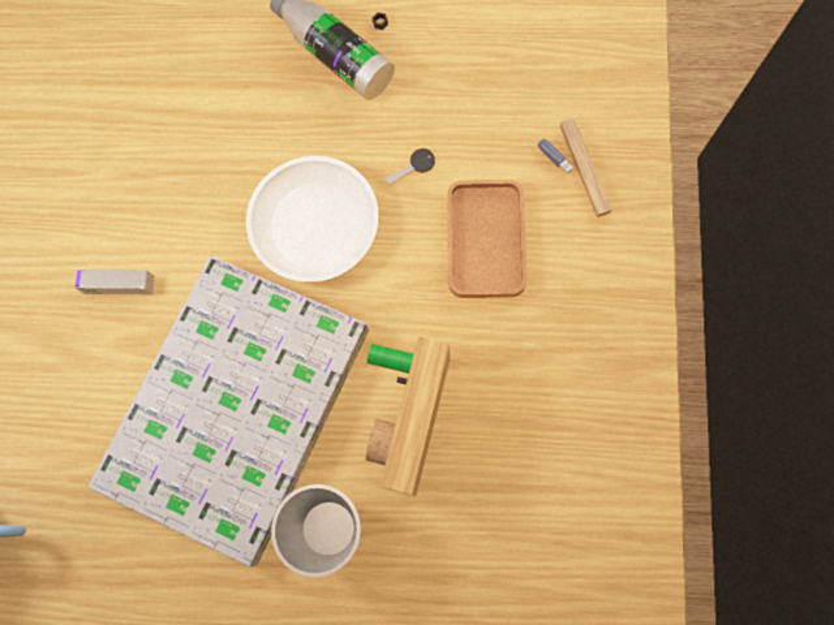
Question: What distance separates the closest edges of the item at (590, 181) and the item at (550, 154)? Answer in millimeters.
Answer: 6

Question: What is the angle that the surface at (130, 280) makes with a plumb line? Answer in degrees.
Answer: 90

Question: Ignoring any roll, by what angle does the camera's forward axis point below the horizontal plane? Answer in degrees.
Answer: 76

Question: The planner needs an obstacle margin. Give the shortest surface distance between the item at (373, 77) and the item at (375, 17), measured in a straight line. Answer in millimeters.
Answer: 30

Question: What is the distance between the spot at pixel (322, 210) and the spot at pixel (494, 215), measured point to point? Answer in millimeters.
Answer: 178

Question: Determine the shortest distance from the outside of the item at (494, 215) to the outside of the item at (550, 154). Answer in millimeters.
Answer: 45

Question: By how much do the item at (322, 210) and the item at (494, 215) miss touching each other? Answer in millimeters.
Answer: 70

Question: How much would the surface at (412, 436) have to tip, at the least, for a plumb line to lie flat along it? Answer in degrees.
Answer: 90

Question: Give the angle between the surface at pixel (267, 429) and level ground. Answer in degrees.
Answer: 0

